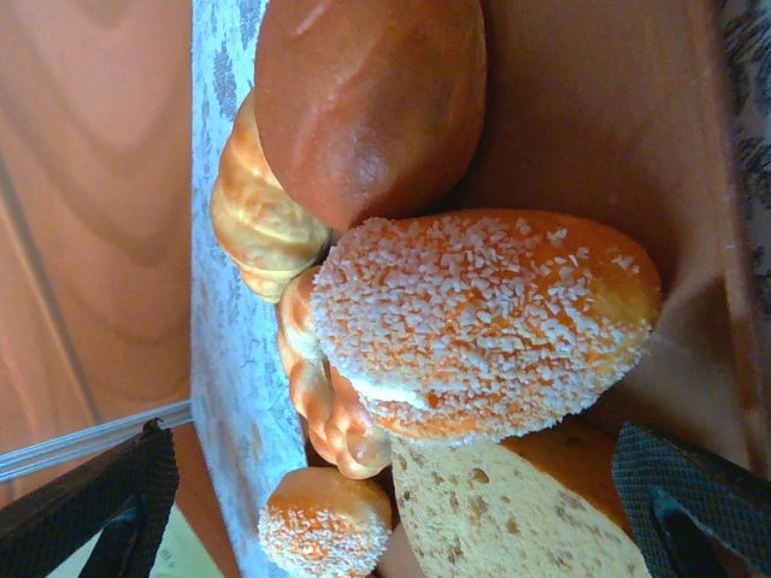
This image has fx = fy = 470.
If a divider were set up midway between the dark round bun at pixel (368,96) and the bread slice at pixel (530,506), which compartment would the dark round bun at pixel (368,96) end up in, from the camera's view: left or right?

Left

If a text caption were centered exactly between the dark round bun at pixel (368,96) and the bread slice at pixel (530,506), on which side of the caption would the dark round bun at pixel (368,96) be: left or right?

Left

